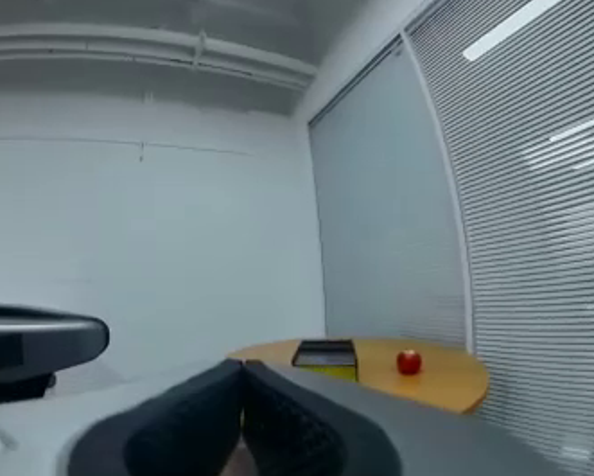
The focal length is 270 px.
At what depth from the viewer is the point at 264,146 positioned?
2435 mm

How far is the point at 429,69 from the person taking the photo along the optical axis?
1.308 metres

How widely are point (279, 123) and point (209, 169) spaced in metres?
0.906

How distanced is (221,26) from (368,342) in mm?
2805

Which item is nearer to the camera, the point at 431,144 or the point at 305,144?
the point at 431,144

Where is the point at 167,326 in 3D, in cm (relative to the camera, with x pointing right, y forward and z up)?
(-92.3, 178.4, -65.6)

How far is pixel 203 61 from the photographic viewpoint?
186.9cm

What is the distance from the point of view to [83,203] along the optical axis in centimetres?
163.9

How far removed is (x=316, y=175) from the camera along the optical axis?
2.292 metres

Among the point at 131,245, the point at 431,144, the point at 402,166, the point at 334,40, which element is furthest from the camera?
the point at 334,40

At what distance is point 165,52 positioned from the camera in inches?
67.31

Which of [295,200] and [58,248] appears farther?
[295,200]

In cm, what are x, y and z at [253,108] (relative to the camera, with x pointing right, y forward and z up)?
(-39.3, 248.4, 127.3)

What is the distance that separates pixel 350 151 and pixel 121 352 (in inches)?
86.40

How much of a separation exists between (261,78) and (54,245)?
86.72 inches

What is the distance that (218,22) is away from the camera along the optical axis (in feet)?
6.773

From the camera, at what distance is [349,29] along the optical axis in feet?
5.962

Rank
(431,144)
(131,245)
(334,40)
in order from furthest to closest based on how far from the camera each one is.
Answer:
(334,40), (131,245), (431,144)

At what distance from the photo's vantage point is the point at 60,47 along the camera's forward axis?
129.1 cm

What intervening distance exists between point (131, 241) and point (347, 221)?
158.8 centimetres

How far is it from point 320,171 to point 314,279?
0.897 m

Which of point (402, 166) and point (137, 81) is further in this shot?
point (137, 81)

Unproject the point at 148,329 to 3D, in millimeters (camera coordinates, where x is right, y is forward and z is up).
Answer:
(-1053, 1717, -678)
